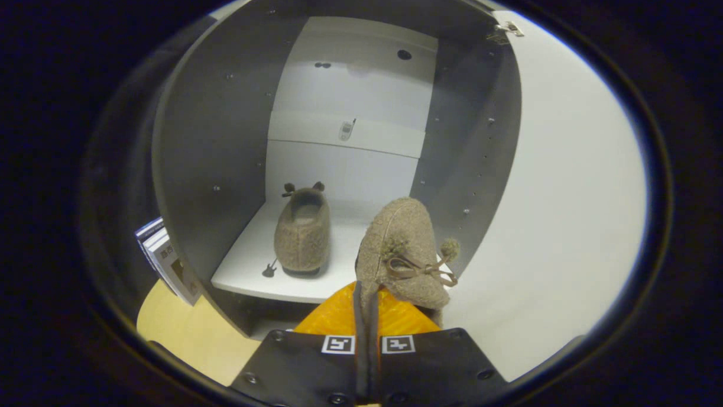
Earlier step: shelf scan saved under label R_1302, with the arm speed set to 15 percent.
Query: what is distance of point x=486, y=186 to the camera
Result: 21.1 centimeters
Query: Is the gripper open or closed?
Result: The gripper is closed on a brown shoe.
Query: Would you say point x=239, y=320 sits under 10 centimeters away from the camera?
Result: No
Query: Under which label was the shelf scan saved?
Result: The shelf scan was saved under label R_1302.
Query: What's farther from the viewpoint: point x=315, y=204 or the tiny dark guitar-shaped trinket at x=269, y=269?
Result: Point x=315, y=204
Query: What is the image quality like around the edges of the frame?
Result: Very dark, with fisheye distortion.
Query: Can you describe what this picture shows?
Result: A fisheye view shows a gripper with orange fingers holding a brown woolly shoe with a bow in front of a grey and white cabinet, where a similar shoe sits on the shelf.
